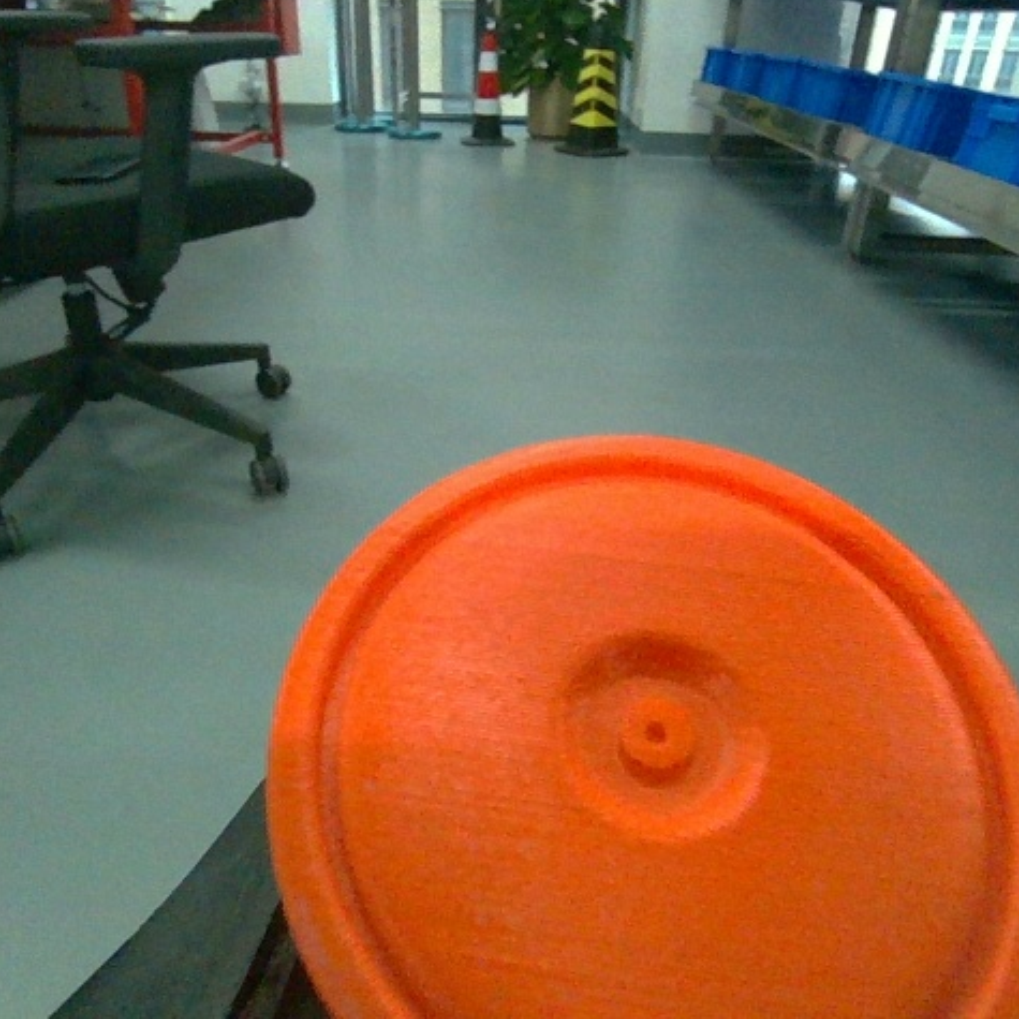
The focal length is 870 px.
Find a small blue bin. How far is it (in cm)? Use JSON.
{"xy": [919, 112], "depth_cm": 195.7}
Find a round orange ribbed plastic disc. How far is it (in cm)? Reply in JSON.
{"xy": [642, 739], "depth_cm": 6.5}
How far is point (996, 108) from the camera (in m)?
1.678
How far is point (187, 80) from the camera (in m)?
1.026
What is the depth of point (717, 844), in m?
0.065
